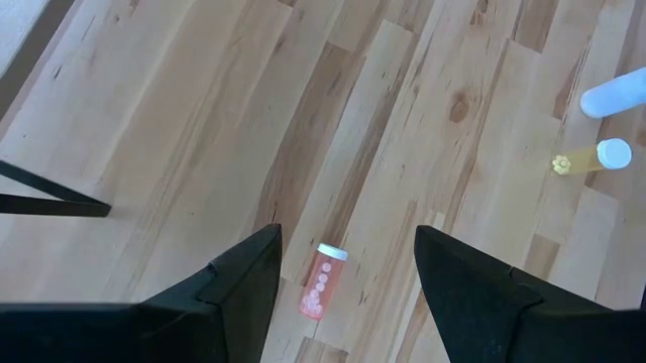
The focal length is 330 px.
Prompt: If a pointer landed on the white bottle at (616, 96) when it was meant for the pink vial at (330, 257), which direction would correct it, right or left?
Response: left

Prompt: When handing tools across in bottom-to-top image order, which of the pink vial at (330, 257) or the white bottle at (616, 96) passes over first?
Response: the pink vial

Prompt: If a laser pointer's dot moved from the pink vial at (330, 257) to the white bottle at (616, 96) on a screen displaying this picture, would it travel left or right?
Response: right

